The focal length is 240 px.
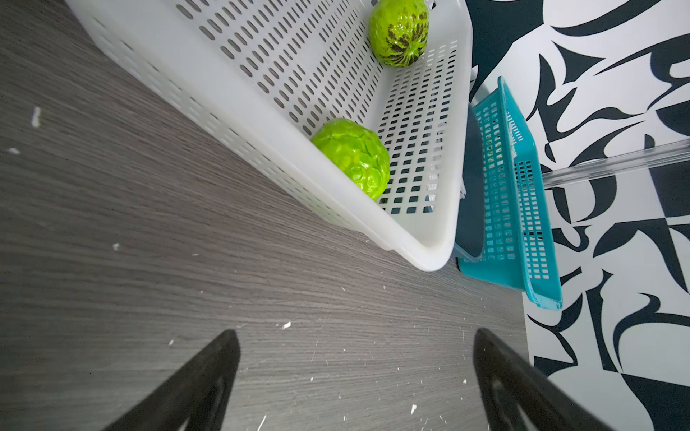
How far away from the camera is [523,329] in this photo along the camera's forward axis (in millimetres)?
611

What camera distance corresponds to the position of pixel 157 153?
14.7 cm

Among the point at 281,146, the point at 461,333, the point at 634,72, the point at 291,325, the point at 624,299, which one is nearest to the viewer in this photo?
the point at 281,146

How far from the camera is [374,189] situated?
0.181 m

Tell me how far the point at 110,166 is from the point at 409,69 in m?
0.333

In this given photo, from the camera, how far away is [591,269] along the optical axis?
62.5cm

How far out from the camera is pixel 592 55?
44.4 centimetres

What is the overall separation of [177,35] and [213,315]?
0.143 meters

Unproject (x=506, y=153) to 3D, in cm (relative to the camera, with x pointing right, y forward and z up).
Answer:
(24.1, 37.2, 7.9)

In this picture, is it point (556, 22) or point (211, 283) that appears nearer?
point (211, 283)

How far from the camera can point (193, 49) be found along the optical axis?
0.239 feet

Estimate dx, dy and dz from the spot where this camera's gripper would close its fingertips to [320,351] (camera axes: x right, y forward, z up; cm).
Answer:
(-2.5, 10.6, -6.2)

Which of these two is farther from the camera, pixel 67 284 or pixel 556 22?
pixel 556 22

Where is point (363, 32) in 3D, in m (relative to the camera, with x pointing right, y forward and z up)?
(0.017, 0.321, 0.218)

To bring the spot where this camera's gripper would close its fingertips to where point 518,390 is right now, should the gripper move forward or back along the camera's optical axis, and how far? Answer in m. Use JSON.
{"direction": "back", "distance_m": 0.025}

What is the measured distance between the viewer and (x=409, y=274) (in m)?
0.310

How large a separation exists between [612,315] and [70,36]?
0.949m

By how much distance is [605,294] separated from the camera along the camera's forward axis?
1.942 feet

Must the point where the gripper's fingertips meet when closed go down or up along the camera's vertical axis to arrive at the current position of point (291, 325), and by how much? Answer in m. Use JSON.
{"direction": "down", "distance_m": 0.036}

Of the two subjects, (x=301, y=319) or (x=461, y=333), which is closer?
(x=301, y=319)

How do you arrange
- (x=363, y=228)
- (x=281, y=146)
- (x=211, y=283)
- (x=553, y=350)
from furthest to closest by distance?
(x=553, y=350) → (x=211, y=283) → (x=363, y=228) → (x=281, y=146)

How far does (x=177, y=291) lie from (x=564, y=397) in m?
0.177

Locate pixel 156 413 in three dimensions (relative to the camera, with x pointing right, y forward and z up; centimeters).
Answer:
(-4.7, 5.9, -4.7)

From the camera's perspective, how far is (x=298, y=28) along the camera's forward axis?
24.2 centimetres

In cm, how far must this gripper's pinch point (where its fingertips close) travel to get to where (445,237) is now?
10.2

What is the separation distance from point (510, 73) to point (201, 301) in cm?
62.8
